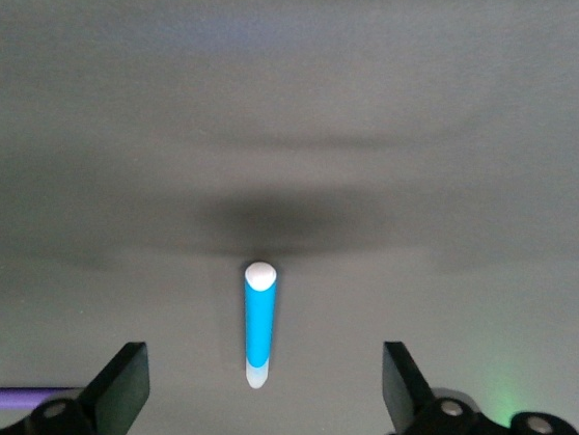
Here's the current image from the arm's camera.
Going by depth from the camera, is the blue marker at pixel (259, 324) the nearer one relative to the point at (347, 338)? Yes
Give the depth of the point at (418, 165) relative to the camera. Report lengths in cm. It's about 15.6 centimeters away.
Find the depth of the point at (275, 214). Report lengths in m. Estimated at 0.178 meters.
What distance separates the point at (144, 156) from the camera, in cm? 15.6 centimeters from the camera.
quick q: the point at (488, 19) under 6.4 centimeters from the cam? No
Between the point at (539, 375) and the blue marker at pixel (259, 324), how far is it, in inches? approx 8.4 inches
